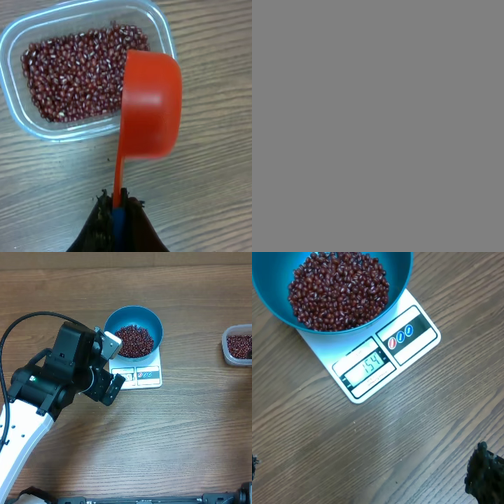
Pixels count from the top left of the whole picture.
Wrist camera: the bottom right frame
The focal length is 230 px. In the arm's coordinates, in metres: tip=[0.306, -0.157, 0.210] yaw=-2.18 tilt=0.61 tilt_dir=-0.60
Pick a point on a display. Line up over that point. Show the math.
Display: at (368, 363)
Where the gripper would land: (364, 427)
Error right in the image ≈ 0.003 m
Error up in the image ≈ 0.084 m
Image right, in the arm's axes = (cos(yaw), sin(yaw)) = (cos(-2.18), sin(-2.18)) = (-0.572, -0.820)
Image up, in the arm's axes = (-sin(yaw), cos(yaw)) = (0.820, -0.572)
Move = error right × image right + error up × image up = 0.003 × (-0.572, -0.820) + 0.084 × (0.820, -0.572) = (0.067, -0.051) m
Goal = tip + move = (0.306, -0.157) + (0.067, -0.051) = (0.373, -0.208) m
Length of the move = √(0.067² + (-0.051)²) = 0.084 m
Lined up to begin with (within 0.02 m)? 0.084 ≥ 0.02, so no
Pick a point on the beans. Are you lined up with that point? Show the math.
Beans: at (339, 287)
Where the gripper would land: (364, 427)
Error right in the image ≈ -0.031 m
Error up in the image ≈ 0.166 m
Image right, in the arm's axes = (cos(yaw), sin(yaw)) = (cos(-2.18), sin(-2.18)) = (-0.572, -0.820)
Image up, in the arm's axes = (-sin(yaw), cos(yaw)) = (0.820, -0.572)
Move = error right × image right + error up × image up = -0.031 × (-0.572, -0.820) + 0.166 × (0.820, -0.572) = (0.154, -0.070) m
Goal = tip + move = (0.306, -0.157) + (0.154, -0.070) = (0.460, -0.227) m
Length of the move = √(0.154² + (-0.070)²) = 0.169 m
Lined up (within 0.02 m)? 0.169 ≥ 0.02, so no
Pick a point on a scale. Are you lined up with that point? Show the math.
Scale: at (412, 346)
Where the gripper would land: (364, 427)
Error right in the image ≈ 0.064 m
Error up in the image ≈ 0.108 m
Image right, in the arm's axes = (cos(yaw), sin(yaw)) = (cos(-2.18), sin(-2.18)) = (-0.572, -0.820)
Image up, in the arm's axes = (-sin(yaw), cos(yaw)) = (0.820, -0.572)
Move = error right × image right + error up × image up = 0.064 × (-0.572, -0.820) + 0.108 × (0.820, -0.572) = (0.052, -0.114) m
Goal = tip + move = (0.306, -0.157) + (0.052, -0.114) = (0.358, -0.271) m
Length of the move = √(0.052² + (-0.114)²) = 0.125 m
Lined up (within 0.02 m)? 0.125 ≥ 0.02, so no
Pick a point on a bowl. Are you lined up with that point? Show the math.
Bowl: at (266, 294)
Where the gripper would land: (364, 427)
Error right in the image ≈ -0.103 m
Error up in the image ≈ 0.141 m
Image right, in the arm's axes = (cos(yaw), sin(yaw)) = (cos(-2.18), sin(-2.18)) = (-0.572, -0.820)
Image up, in the arm's axes = (-sin(yaw), cos(yaw)) = (0.820, -0.572)
Move = error right × image right + error up × image up = -0.103 × (-0.572, -0.820) + 0.141 × (0.820, -0.572) = (0.175, 0.004) m
Goal = tip + move = (0.306, -0.157) + (0.175, 0.004) = (0.481, -0.153) m
Length of the move = √(0.175² + 0.004²) = 0.175 m
Lined up (within 0.02 m)? 0.175 ≥ 0.02, so no
